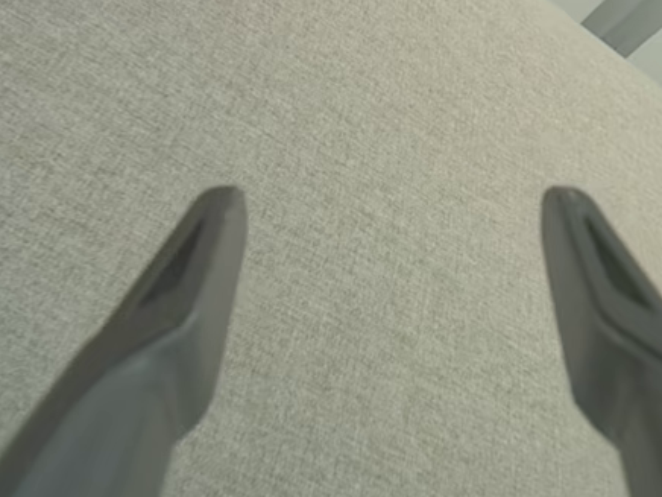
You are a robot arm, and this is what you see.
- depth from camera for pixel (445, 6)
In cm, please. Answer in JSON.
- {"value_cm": 35.9}
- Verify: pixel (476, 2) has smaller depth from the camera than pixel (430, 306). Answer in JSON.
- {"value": false}
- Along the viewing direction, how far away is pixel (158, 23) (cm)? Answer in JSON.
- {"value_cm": 24.3}
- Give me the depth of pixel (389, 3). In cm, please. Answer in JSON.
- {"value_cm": 32.8}
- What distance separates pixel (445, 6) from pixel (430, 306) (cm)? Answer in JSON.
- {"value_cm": 18.1}
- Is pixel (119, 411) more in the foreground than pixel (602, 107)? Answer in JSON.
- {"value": true}
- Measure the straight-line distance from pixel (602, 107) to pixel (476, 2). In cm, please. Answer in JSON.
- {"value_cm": 9.1}
